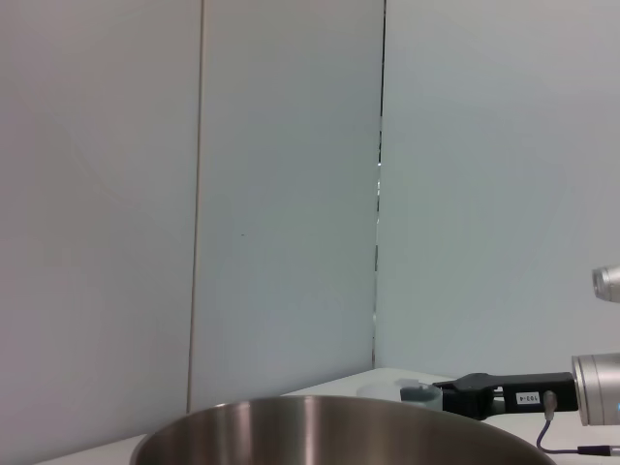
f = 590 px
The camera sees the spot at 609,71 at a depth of 30.4 inches.
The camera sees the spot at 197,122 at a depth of 25.8 inches.
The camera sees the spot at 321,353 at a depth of 33.2 inches.
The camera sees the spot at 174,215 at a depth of 24.9 inches.
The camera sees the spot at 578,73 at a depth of 31.3 inches.
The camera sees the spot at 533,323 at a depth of 32.2 inches.
